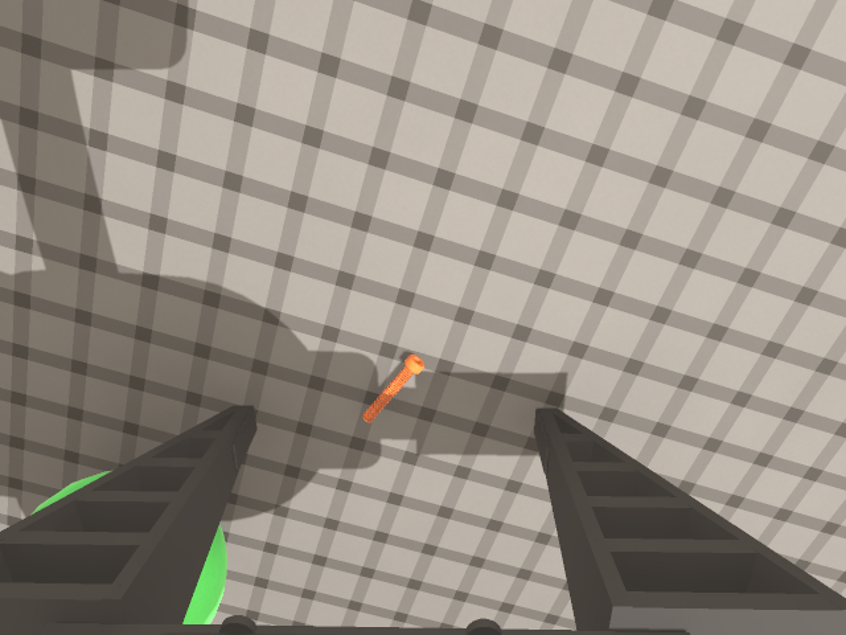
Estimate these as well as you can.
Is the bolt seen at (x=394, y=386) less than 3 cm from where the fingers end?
yes
